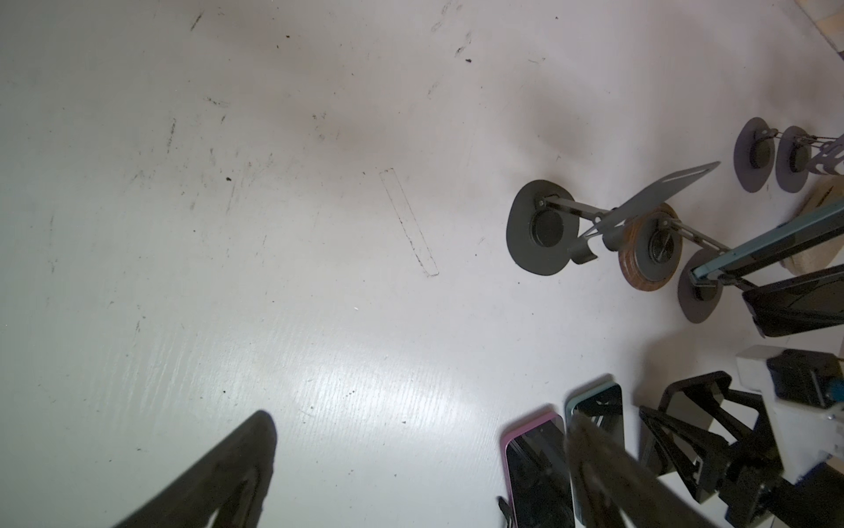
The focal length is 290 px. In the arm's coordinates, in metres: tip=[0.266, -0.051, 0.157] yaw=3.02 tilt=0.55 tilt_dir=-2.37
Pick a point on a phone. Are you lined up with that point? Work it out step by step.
Phone: pixel (596, 402)
Going straight down, the gripper lands at: (354, 322)
Offset right in the picture ≈ 0.250 m
Offset up in the picture ≈ -0.099 m
Picture right, in the arm's axes = (cos(yaw), sin(yaw)) = (cos(3.02), sin(3.02)) = (-0.993, 0.121)
Picture up, in the arm's axes = (-sin(yaw), cos(yaw)) = (-0.121, -0.993)
Move = offset right · picture right + offset up · picture up = 0.250 · (-0.993, 0.121) + (-0.099) · (-0.121, -0.993) = (-0.236, 0.129) m
Target = tip + move = (0.266, -0.051) + (-0.236, 0.129) = (0.030, 0.078) m
Length of the move = √((-0.236)² + 0.129²) = 0.269 m
Lined up (within 0.02 m)? 0.269 ≥ 0.02, so no
